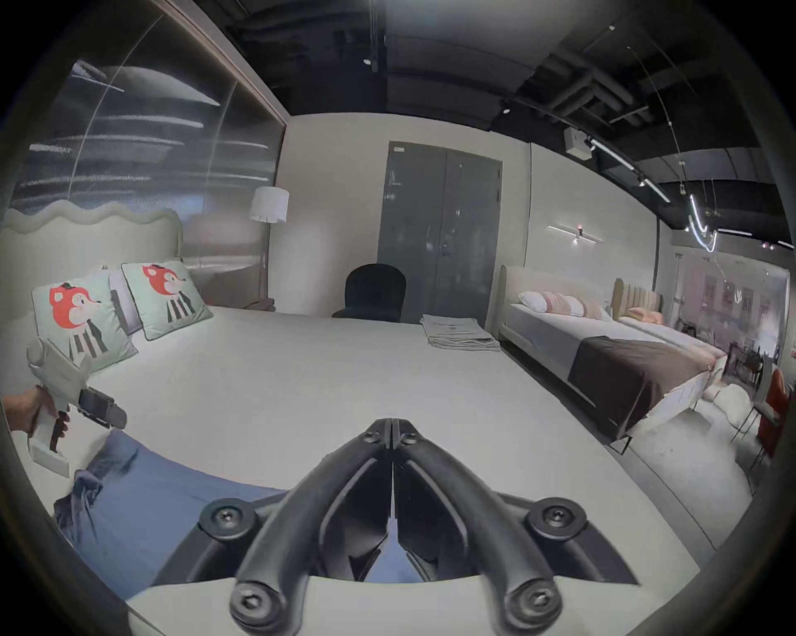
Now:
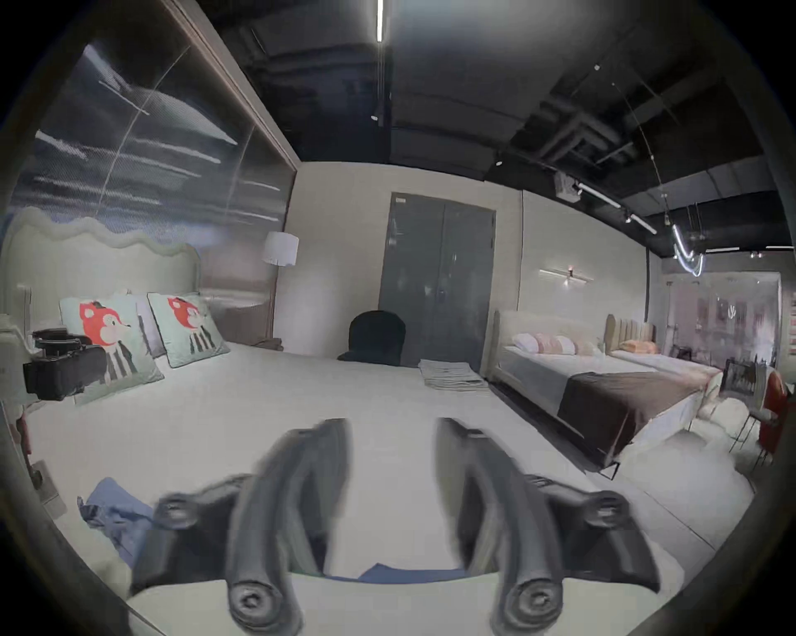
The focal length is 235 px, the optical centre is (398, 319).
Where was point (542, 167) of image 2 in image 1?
[552, 120]
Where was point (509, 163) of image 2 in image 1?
[517, 112]
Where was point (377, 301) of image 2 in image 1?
[375, 254]
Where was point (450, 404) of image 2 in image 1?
[458, 366]
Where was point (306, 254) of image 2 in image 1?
[298, 211]
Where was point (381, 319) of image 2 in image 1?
[379, 273]
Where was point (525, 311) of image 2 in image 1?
[533, 269]
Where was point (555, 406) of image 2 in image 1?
[566, 371]
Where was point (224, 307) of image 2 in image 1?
[212, 273]
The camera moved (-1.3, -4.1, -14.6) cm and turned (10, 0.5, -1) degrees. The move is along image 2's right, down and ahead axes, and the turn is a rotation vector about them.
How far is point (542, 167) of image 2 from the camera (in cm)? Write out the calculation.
Match in image 1: (552, 120)
Lens distortion: too large to triangulate
Depth by eye ≈ 284.6 cm
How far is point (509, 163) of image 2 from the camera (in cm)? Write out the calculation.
Match in image 1: (517, 112)
Lens distortion: too large to triangulate
Depth by eye ≈ 281.1 cm
